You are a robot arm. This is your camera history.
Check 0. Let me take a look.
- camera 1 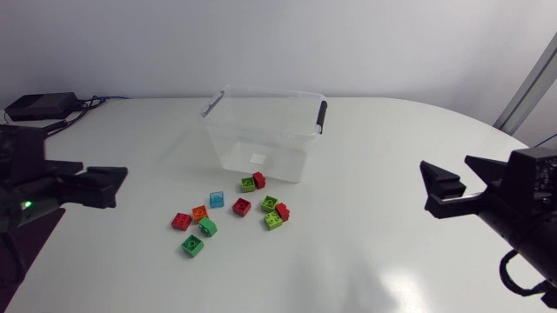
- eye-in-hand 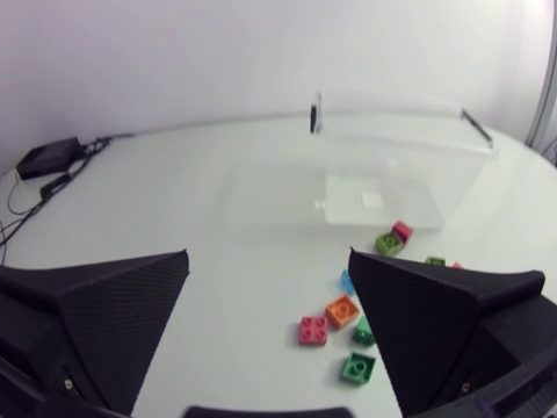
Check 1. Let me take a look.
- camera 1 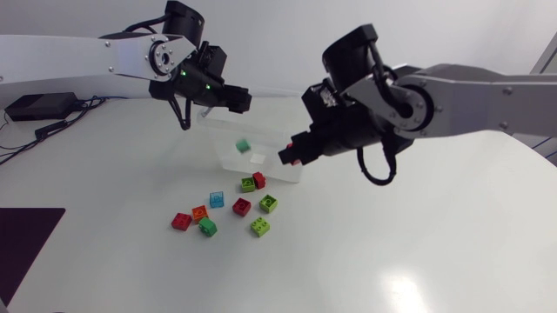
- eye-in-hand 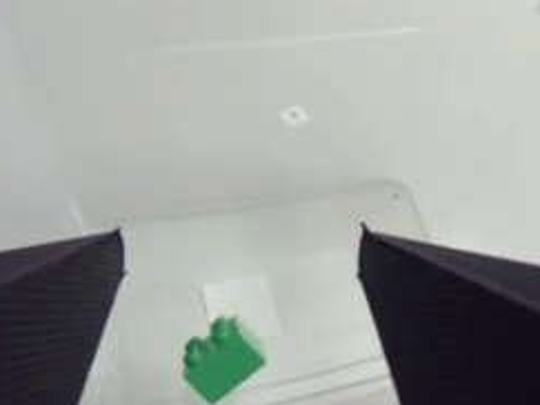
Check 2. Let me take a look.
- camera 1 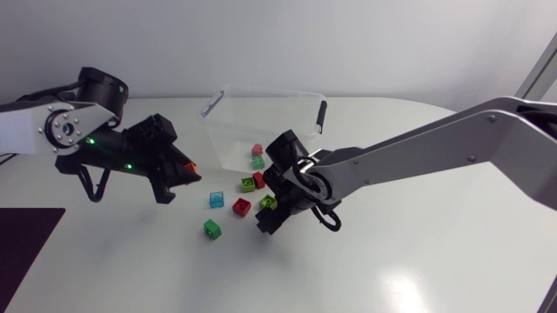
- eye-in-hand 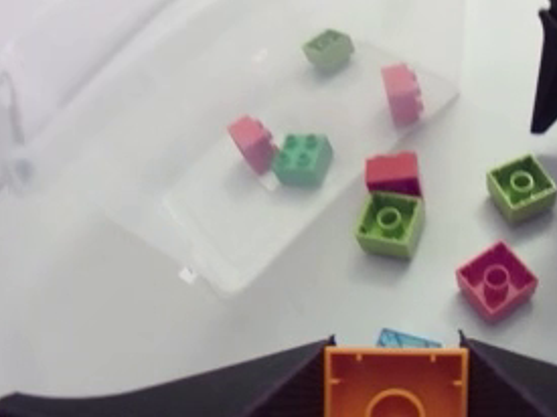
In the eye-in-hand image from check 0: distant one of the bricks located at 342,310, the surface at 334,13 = surface at 334,13
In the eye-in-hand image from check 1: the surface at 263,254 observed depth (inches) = 13
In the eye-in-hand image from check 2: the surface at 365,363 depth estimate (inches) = 4
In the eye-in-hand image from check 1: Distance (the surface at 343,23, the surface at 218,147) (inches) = 4
